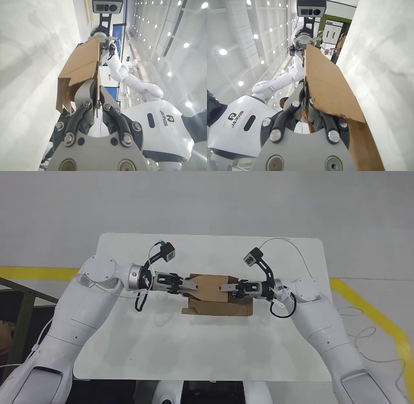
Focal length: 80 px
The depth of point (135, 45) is 244.6 in.
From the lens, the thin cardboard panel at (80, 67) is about 4.8 in away.
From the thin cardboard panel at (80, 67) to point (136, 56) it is 271.1 in.
